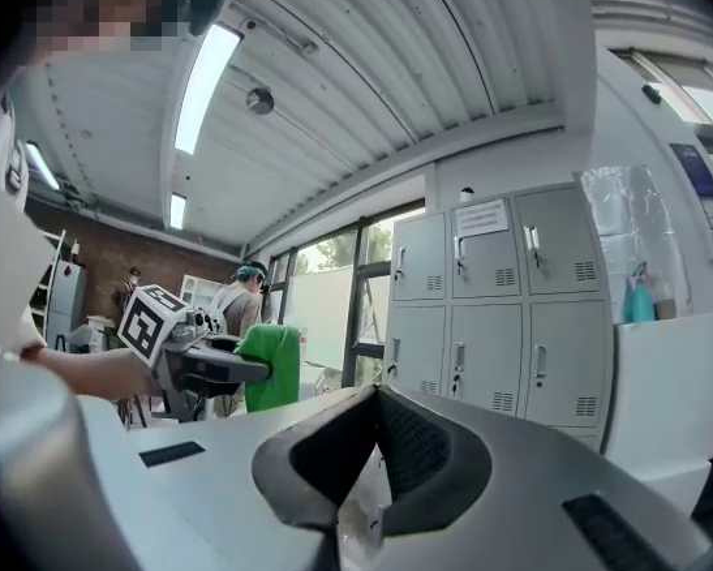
Estimate the camera's range to the spot at column 236, row 231. I need it in inches. Just the number.
145.2

Estimate the camera's range to the spot at column 518, row 336. I need it in inches. Just the number.
21.3

Estimate the camera's range to the spot at column 533, row 227. I need it in inches. Just the number.
22.4

Estimate the camera's range to the spot at column 512, row 207. I need it in inches. Just the number.
25.2

Estimate the camera's range to the spot at column 387, row 184. I need it in inches. Just the number.
72.1

Estimate the camera's range to the spot at column 211, row 245. I need it in inches. Just the number.
155.8

How far off is the spot at column 436, row 335 from whoever took this picture? I need it in inches. Just the number.
30.0

